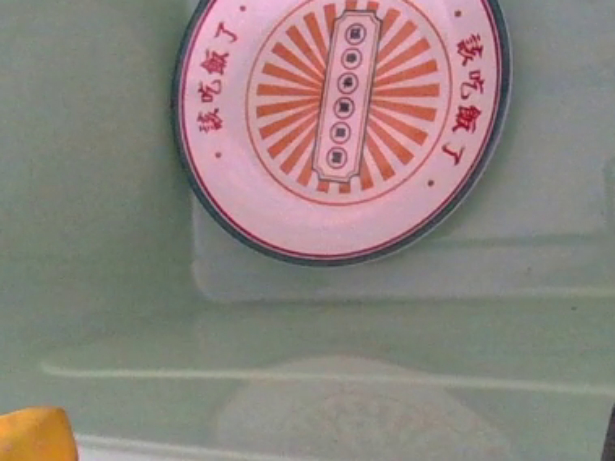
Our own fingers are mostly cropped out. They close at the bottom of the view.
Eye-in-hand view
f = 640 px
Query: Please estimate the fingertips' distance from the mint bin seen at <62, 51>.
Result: 0.242 meters
